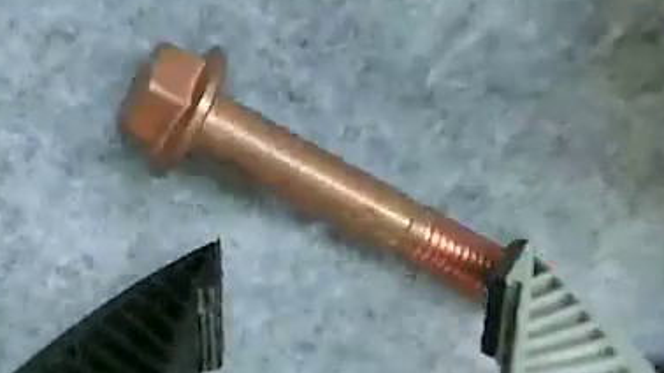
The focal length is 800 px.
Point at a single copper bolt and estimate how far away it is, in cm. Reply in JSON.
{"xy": [297, 166], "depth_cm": 11.4}
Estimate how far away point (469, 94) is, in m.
0.114
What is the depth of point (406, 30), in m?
0.111
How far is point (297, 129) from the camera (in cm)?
11.6
